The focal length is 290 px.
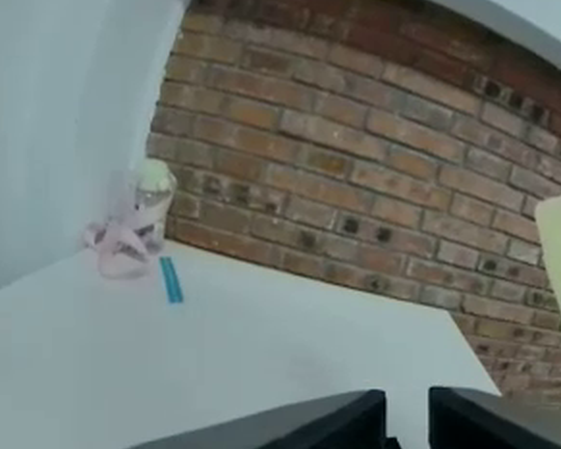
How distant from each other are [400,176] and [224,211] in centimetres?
39.8

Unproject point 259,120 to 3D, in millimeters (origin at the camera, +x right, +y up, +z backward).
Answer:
(-53, 222, -651)

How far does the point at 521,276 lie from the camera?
56.3 cm

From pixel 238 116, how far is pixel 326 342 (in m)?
0.497

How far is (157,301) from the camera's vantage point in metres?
0.486

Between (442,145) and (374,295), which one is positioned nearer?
(442,145)

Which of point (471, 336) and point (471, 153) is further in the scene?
point (471, 336)

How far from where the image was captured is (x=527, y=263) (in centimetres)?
55.4

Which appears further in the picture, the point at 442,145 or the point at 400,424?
the point at 442,145

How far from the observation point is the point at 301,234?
67.0 centimetres

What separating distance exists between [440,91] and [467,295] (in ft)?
1.668

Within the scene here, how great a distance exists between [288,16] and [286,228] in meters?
0.468

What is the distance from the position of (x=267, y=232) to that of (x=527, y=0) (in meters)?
0.727

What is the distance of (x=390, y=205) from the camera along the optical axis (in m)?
0.616

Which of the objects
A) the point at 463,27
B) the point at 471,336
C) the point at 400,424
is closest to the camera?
the point at 400,424

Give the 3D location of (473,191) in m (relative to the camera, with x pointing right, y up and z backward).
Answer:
(0.429, 0.086, -0.565)

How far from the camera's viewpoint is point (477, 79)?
0.523 m

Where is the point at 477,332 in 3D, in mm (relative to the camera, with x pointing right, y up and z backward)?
(502, -295, -616)

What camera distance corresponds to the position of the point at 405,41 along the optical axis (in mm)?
550

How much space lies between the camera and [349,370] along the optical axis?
1.242 feet

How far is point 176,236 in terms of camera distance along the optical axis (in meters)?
0.736

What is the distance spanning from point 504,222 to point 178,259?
75.2 centimetres

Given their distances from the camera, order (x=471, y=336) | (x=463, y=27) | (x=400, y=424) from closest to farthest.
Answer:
(x=400, y=424), (x=463, y=27), (x=471, y=336)
